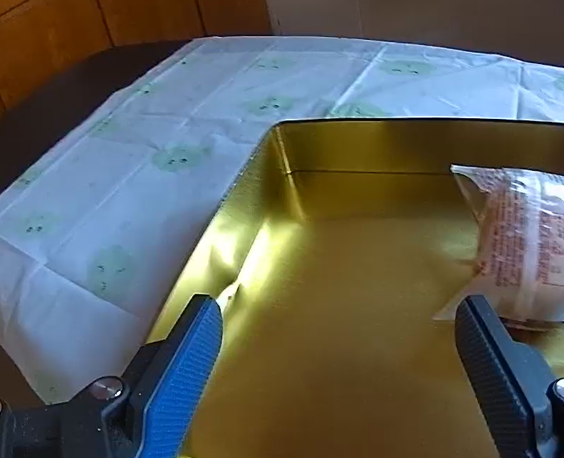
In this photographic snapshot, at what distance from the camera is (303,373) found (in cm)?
24.5

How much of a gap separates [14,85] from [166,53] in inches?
21.32

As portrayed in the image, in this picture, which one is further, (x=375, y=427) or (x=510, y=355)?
(x=375, y=427)

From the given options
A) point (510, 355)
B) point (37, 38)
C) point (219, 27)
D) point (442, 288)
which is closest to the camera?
point (510, 355)

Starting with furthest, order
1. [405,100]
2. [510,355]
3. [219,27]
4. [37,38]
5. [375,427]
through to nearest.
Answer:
[219,27], [37,38], [405,100], [375,427], [510,355]

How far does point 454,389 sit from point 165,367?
181 millimetres

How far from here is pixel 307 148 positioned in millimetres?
358

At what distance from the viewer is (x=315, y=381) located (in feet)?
0.785

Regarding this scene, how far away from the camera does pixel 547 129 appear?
0.270 metres

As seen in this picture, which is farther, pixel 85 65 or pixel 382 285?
pixel 85 65

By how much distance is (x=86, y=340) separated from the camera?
297 mm

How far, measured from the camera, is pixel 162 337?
234mm

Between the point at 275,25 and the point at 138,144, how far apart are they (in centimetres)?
145.7

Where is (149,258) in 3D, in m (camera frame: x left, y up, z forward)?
(0.107, -0.025, 0.345)

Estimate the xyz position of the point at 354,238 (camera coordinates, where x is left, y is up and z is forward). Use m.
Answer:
(-0.051, -0.007, 0.310)

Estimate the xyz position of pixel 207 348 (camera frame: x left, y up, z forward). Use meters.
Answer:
(0.020, -0.031, 0.110)

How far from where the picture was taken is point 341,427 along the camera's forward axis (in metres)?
0.216

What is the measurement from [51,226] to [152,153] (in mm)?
137

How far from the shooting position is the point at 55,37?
3.243 feet

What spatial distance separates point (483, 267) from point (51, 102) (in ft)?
2.490

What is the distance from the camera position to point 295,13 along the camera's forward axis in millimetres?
1632

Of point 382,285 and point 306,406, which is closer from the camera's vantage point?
point 306,406

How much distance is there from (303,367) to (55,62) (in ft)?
3.686
